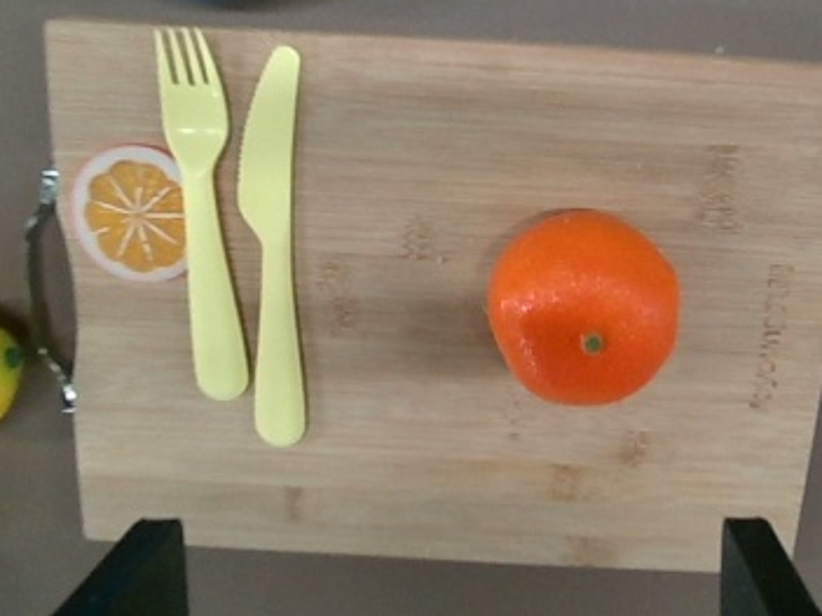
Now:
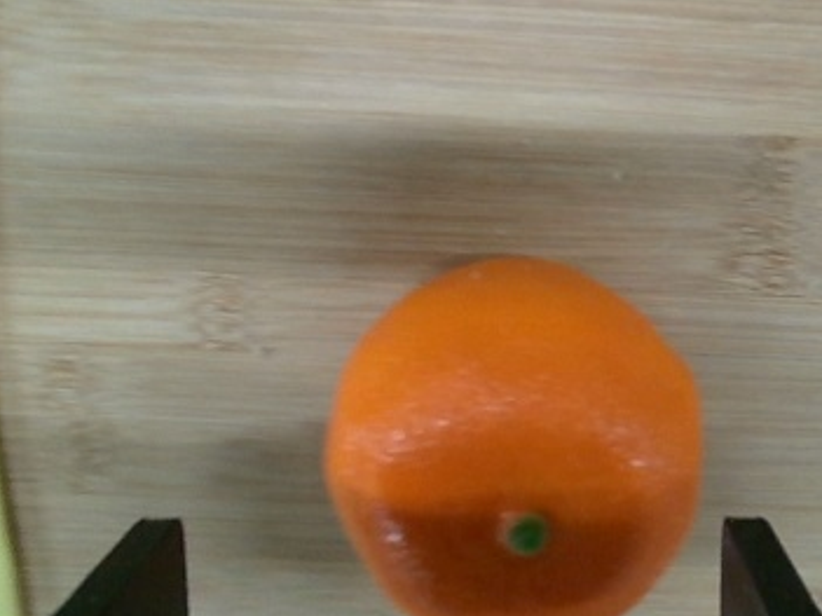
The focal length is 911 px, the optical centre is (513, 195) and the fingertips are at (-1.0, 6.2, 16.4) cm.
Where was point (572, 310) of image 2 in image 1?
[615, 238]
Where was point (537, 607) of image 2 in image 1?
[597, 381]
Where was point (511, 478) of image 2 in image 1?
[586, 317]
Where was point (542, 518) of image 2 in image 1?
[600, 337]
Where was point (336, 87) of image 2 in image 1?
[487, 117]
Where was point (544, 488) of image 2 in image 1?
[601, 323]
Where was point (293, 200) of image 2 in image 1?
[462, 177]
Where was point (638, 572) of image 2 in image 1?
[647, 367]
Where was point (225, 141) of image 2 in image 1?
[426, 145]
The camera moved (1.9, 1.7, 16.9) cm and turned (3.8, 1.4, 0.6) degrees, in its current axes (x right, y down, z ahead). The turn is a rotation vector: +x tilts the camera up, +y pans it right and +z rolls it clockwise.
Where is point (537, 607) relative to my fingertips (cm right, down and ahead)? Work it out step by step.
In image 1: (597, 381)
Lens distortion: small
Without the rotation = (597, 381) rotated by (-3.8, -1.4, -0.6) degrees = (578, 444)
Disparity in y = 444 - 607 = -163 px
Pixels from centre = 444 - 195 = 249 px
Depth = (focal length · move down - pixels from centre · move ahead) / disparity = (911 · 1.7 - 249 · 16.9) / (-163) = (1548.7 - 4208.1) / (-163) = -2659.4 / (-163) = 16.3 cm
Right of the camera = (x - centre x) · depth / focal length = (537 - 513) · 16.3 / 911 = 0.4 cm
Down from the camera = (y - centre y) · depth / focal length = (607 - 195) · 16.3 / 911 = 7.4 cm
From the fingertips = (right, down, depth) - fingertips = (0.4, 7.4, 16.3) - (-1.0, 6.2, 16.4) = (1.4, 1.2, -0.1) cm
If I closed now, would that point be between the fingertips? maybe
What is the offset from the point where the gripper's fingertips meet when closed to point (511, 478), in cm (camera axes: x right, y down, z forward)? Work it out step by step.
In image 1: (586, 317)
Lens distortion: small
Without the rotation = (586, 317) rotated by (-3.8, -1.4, -0.6) degrees = (566, 378)
Disparity in y = 378 - 478 = -100 px
Pixels from centre = 378 - 195 = 183 px
Depth = (focal length · move down - pixels from centre · move ahead) / disparity = (911 · 1.7 - 183 · 16.9) / (-100) = (1548.7 - 3092.7) / (-100) = -1544 / (-100) = 15.4 cm
Right of the camera = (x - centre x) · depth / focal length = (511 - 513) · 15.4 / 911 = 0.0 cm
Down from the camera = (y - centre y) · depth / focal length = (478 - 195) · 15.4 / 911 = 4.8 cm
From the fingertips = (right, down, depth) - fingertips = (0.0, 4.8, 15.4) - (-1.0, 6.2, 16.4) = (1.0, -1.4, -1.0) cm
If I closed now, would that point be between the fingertips? maybe
